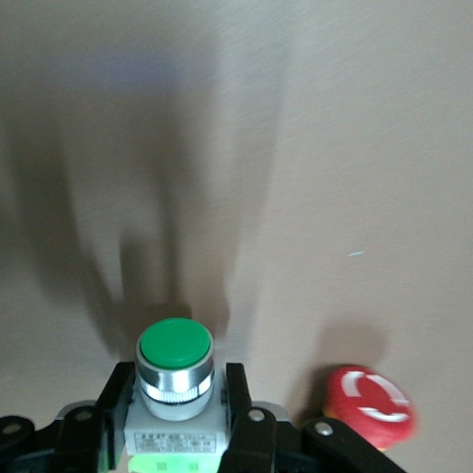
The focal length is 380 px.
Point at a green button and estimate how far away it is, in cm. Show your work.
Location: (174, 344)
Edge pixels: (140, 343), (210, 343)
Apparent size = 210 - 140 = 70 px
Actual size ~ 2.4 cm
Depth = focal length * actual size / apparent size = 380 * 2.4 / 70 = 13.0 cm
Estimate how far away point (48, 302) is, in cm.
14.3
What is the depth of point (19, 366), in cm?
15.7
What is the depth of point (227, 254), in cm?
14.3
